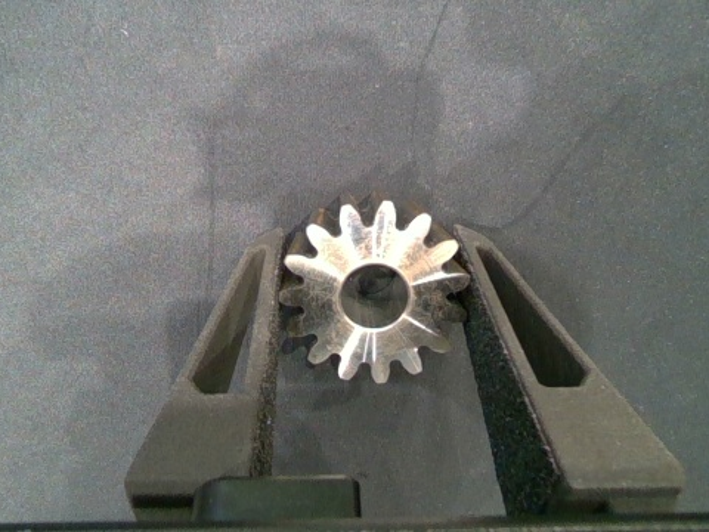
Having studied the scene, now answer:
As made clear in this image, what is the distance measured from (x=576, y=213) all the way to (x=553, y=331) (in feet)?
0.162

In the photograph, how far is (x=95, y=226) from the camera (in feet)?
0.402

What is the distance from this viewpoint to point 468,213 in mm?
123

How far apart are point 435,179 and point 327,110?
0.031m

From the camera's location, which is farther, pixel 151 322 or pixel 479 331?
pixel 151 322

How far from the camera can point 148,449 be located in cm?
6.5

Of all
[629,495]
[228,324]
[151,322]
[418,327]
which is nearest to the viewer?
[629,495]

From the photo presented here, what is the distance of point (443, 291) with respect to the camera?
10.9 cm

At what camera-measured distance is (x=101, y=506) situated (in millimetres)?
149

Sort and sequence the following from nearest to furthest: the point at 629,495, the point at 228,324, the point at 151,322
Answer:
1. the point at 629,495
2. the point at 228,324
3. the point at 151,322

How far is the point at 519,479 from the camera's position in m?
0.078

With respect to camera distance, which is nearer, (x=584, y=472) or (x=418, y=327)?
(x=584, y=472)

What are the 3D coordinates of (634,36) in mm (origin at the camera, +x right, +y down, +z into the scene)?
(64, -53, 113)

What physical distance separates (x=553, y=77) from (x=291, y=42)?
0.062 metres

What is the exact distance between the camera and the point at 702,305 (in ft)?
0.435

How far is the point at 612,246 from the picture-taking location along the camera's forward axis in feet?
0.417

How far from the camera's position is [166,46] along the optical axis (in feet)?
0.362

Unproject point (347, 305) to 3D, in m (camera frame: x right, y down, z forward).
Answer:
(-0.002, 0.009, 0.111)

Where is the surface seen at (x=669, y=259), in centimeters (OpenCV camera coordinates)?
(8.1, -0.2, 12.9)

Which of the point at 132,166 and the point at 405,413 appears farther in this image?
the point at 405,413

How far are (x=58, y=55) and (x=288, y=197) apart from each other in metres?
0.065

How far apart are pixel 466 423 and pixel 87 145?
12.8cm

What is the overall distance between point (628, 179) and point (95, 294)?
14.3 centimetres
